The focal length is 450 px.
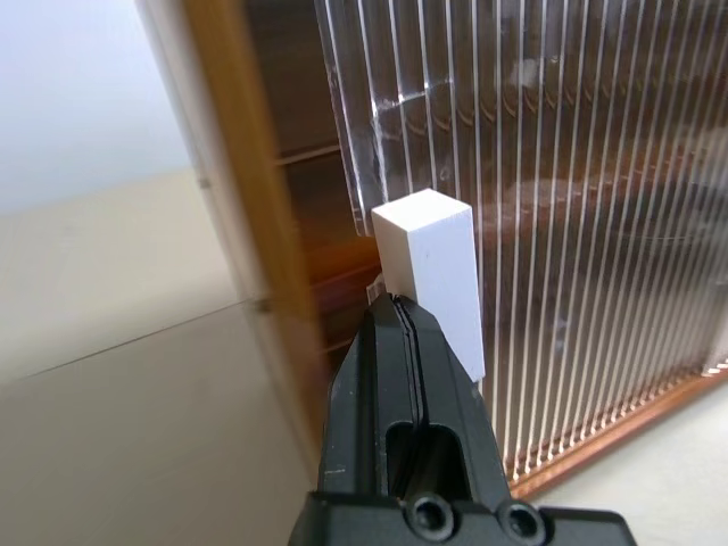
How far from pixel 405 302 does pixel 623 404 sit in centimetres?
15.0

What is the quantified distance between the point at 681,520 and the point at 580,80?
0.540 ft

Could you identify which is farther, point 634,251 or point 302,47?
point 634,251

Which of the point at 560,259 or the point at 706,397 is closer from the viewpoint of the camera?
the point at 560,259

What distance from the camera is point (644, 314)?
169 mm

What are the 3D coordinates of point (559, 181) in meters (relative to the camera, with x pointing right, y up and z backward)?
(0.052, 0.025, -0.119)

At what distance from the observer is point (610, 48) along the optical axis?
0.361ft

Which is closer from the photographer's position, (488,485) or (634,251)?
(488,485)

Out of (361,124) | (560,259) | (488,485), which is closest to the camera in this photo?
(488,485)

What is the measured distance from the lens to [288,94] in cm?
8.4

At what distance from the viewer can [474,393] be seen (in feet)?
0.244

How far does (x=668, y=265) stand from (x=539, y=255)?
6.7 cm

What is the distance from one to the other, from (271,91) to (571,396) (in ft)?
0.519

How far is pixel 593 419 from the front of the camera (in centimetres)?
18.8

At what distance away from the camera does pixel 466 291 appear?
101 millimetres

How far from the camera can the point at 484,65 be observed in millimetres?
98

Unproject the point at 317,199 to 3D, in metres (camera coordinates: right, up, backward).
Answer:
(-0.010, 0.016, -0.097)

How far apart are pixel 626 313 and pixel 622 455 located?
0.217ft

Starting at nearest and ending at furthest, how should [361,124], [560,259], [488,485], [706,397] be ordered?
[488,485], [361,124], [560,259], [706,397]

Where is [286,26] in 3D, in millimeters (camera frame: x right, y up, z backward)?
(-14, 44, -79)

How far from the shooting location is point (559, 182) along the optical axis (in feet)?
0.391

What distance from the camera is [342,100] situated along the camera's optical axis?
8.9 centimetres
